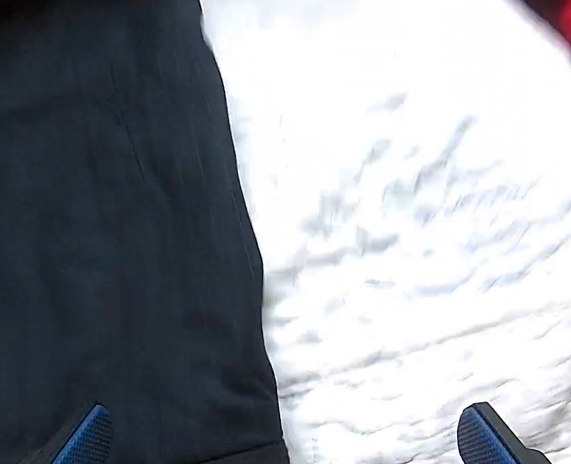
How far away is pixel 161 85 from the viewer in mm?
214

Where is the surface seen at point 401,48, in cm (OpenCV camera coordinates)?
(6.7, -10.9, 21.9)

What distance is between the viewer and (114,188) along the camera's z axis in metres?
0.18

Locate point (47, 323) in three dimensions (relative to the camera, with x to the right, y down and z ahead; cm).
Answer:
(-10.4, 3.7, 15.4)

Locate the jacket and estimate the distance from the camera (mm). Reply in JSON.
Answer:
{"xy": [20, 254], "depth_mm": 169}

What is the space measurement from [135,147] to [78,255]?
6.1cm

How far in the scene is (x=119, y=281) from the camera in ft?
0.53

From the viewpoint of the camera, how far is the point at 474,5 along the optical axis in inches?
9.69

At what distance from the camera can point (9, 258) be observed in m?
0.17

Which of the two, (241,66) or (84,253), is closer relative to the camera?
(84,253)

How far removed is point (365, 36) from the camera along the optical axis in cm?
22.7

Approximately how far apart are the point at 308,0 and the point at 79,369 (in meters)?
0.25

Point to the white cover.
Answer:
(463, 241)

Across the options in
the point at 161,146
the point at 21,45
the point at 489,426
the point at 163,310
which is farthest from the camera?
the point at 21,45

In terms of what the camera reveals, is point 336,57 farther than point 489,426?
Yes

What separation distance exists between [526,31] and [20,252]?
0.35m

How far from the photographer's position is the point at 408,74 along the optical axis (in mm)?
207

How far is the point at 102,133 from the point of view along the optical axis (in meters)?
0.20

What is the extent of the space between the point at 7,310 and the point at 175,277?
8.5 cm
